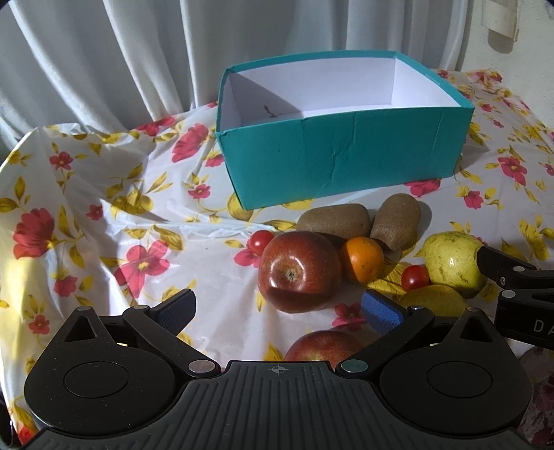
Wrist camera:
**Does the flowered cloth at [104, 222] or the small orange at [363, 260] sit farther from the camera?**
The flowered cloth lies farther out.

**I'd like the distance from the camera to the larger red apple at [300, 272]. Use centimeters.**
The camera is 18.8 cm from the larger red apple at [300, 272].

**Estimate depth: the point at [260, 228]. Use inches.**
That's 11.0 in.

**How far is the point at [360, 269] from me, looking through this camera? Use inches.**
Maybe 8.2 in.

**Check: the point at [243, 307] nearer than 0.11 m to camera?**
No

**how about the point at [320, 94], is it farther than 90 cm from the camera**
No

